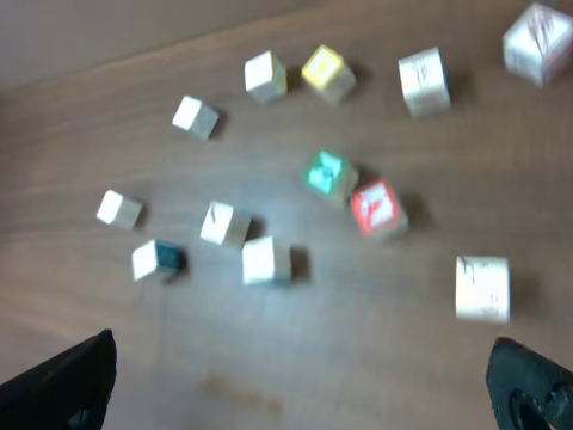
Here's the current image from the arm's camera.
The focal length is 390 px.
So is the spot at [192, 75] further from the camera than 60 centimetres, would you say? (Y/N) N.
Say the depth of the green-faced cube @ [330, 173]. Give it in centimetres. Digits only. 30.1
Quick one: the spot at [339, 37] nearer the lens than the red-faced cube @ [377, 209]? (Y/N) N.
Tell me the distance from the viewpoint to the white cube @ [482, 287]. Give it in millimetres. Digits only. 229
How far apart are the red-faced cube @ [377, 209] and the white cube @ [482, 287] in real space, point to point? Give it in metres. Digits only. 0.085
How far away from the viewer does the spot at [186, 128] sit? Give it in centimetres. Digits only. 40.1
